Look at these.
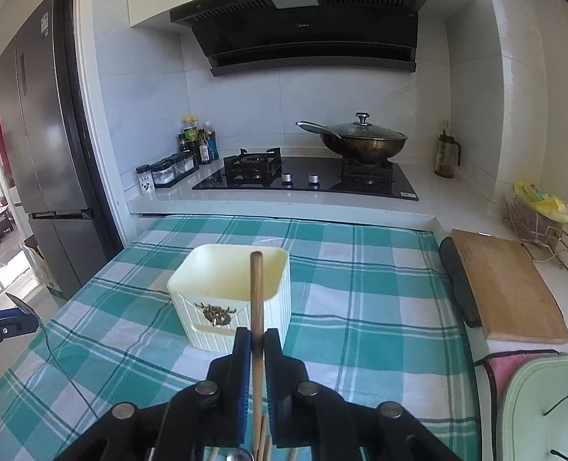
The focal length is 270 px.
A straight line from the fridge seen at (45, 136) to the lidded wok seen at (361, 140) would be 124.9cm long.
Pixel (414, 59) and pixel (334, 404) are 121.6cm apart.
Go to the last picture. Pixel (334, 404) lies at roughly 6.6cm from the camera.
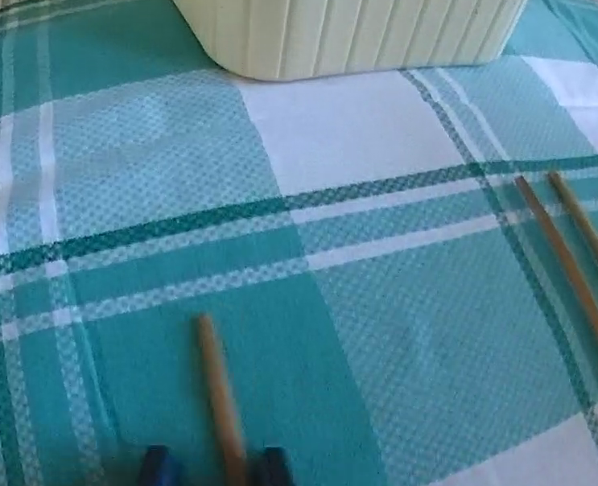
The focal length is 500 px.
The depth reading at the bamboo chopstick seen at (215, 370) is 13.0cm.
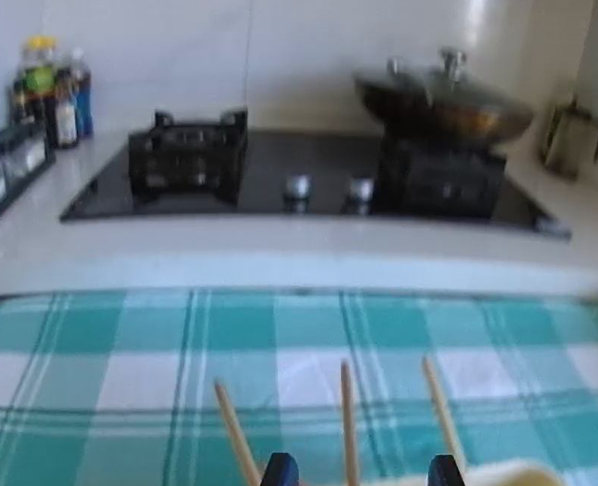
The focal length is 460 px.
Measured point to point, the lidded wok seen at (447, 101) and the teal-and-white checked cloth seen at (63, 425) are 61.6cm apart.
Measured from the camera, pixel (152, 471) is 33.1cm away.
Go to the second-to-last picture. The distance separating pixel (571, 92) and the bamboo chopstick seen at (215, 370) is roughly 25.0cm.
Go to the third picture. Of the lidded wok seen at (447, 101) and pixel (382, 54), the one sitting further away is pixel (382, 54).
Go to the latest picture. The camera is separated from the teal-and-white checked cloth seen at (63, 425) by 36.6cm.
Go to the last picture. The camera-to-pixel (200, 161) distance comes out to 72.3cm.
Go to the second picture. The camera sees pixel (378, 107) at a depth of 19.9cm.
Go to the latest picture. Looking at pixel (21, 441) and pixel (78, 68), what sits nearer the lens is pixel (21, 441).
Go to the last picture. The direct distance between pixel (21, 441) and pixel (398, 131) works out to 68.9cm.
